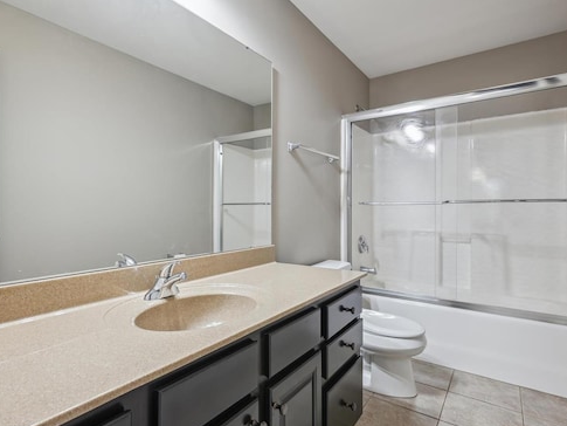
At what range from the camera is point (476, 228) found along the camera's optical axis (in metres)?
2.81

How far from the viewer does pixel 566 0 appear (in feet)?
7.46

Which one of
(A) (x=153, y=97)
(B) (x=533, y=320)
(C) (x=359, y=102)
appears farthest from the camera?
(C) (x=359, y=102)

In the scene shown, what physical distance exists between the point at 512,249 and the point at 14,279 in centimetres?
315

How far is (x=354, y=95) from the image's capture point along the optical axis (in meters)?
3.06

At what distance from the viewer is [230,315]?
1157mm

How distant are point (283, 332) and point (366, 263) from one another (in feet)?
6.78

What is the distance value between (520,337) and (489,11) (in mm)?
2159

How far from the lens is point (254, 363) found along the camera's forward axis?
0.86m

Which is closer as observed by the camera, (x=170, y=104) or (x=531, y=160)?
(x=170, y=104)

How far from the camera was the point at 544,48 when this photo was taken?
8.96 ft

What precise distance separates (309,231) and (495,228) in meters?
1.56

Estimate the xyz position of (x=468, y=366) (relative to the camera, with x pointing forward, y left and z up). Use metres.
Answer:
(2.38, -1.24, -1.05)

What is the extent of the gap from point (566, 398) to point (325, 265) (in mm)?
1538

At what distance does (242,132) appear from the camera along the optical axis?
1644mm

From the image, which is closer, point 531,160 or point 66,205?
point 66,205

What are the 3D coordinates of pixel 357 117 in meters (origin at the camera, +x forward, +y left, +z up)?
(2.74, -0.58, 0.78)

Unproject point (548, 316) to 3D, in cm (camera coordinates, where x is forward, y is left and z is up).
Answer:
(221, -162, -64)

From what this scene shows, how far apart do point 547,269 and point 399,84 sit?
6.44 ft

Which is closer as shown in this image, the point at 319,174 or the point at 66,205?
the point at 66,205

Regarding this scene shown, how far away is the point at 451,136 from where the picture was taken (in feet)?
9.30

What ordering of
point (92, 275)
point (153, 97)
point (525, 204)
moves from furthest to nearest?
point (525, 204)
point (153, 97)
point (92, 275)

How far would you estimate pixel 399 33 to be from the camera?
257cm
